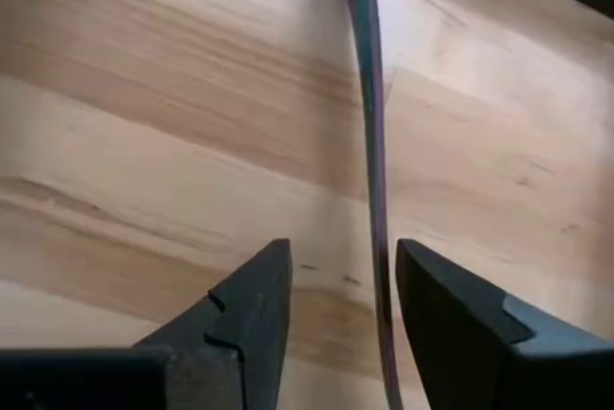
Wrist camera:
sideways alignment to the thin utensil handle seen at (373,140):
right 8mm
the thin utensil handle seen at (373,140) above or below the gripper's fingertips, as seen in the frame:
above
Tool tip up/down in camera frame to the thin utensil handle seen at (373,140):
up
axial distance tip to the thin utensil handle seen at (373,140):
24mm
